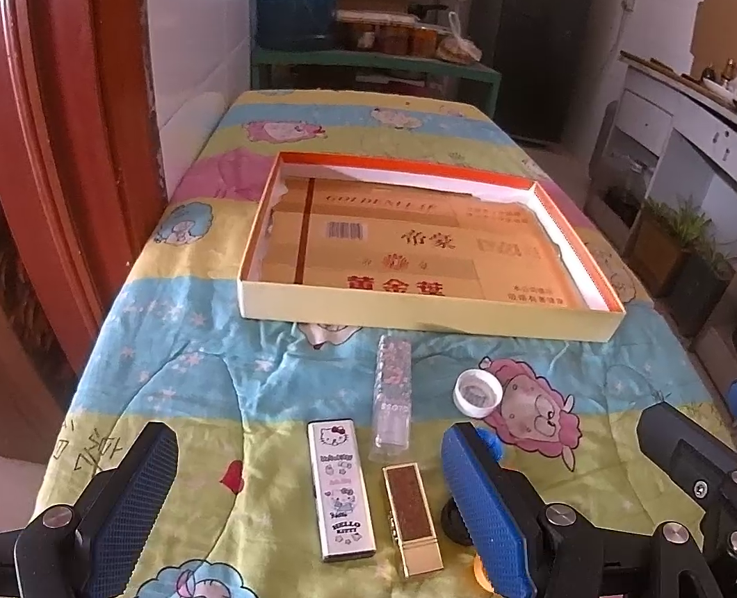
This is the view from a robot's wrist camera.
### I'd like the distance from the camera to the spot at pixel <586, 485>. Tell me briefly.
Maybe 0.222 metres.

### Determine whether the spot at pixel <63, 187> or the spot at pixel <398, 478> is closer to the camera. Tell me briefly.
Closer: the spot at pixel <398, 478>

### What is the distance between the spot at pixel <353, 479> and the spot at pixel <442, 533>, measured point to point? Tell me briefly.
Estimated: 0.055 metres.

### So how far away from us is the spot at pixel <353, 479> in this picture? Answer in a sentence.
I'd say 0.204 metres.

### how far away is the spot at pixel <442, 533> from the camera in this shot
Tell me briefly.
Roughly 0.194 metres.

